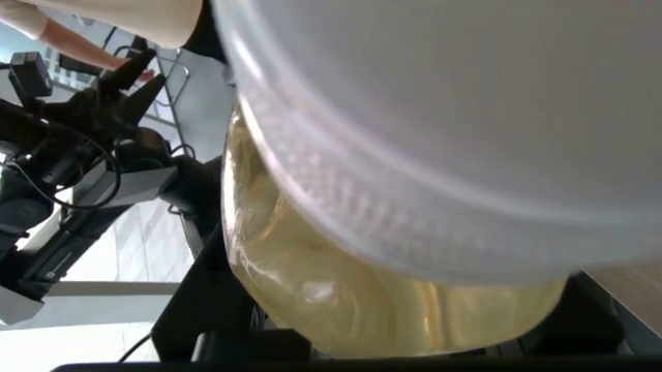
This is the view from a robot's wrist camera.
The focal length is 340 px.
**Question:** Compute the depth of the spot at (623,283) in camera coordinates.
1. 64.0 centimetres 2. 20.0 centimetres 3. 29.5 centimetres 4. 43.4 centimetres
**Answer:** 3. 29.5 centimetres

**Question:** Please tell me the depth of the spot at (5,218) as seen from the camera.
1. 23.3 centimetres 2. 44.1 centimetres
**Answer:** 2. 44.1 centimetres

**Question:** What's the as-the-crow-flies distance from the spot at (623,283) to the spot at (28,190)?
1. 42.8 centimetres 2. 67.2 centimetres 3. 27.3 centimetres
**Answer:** 2. 67.2 centimetres

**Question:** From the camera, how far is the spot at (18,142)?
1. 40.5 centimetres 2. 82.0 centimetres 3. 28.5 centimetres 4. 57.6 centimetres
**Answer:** 1. 40.5 centimetres

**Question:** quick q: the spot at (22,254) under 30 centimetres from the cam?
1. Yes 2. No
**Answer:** 2. No

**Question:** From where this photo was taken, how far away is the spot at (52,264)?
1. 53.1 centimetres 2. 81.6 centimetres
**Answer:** 1. 53.1 centimetres

